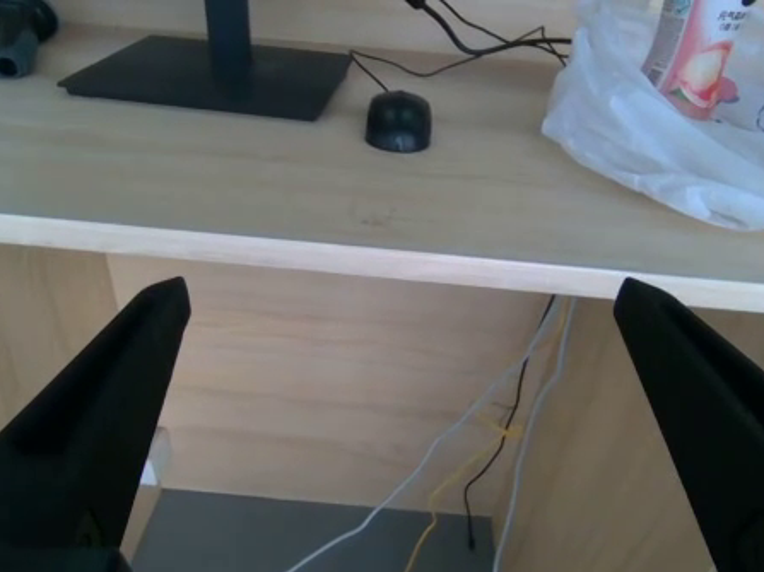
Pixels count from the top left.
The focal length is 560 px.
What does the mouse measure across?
The span of the mouse from edge to edge is 0.047 m.

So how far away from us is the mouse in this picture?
The scene depth at the mouse is 0.408 m.

